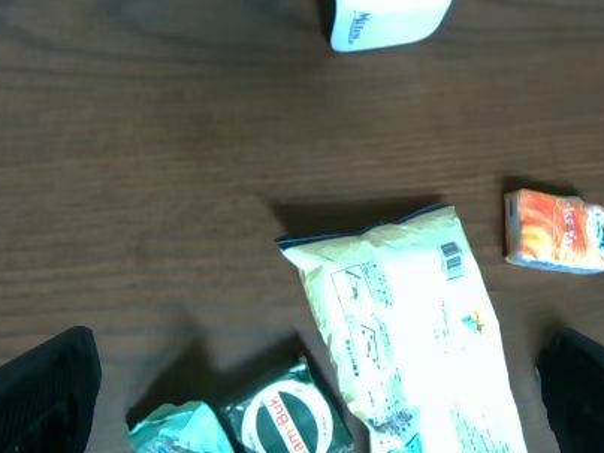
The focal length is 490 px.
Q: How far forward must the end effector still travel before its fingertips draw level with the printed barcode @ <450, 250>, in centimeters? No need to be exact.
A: 19
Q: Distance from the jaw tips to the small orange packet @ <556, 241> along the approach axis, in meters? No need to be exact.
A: 0.22
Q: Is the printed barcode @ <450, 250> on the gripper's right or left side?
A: right
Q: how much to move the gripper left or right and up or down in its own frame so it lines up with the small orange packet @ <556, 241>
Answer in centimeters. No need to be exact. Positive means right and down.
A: (+17, +11)
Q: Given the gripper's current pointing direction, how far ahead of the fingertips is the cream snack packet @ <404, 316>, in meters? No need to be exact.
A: 0.16
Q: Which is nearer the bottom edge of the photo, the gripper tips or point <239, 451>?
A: point <239, 451>
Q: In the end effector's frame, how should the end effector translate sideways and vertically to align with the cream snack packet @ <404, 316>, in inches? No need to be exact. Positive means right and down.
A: (+2, +5)
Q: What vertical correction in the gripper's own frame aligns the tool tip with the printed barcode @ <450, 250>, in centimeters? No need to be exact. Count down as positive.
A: +10
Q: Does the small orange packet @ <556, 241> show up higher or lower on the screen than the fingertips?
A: higher
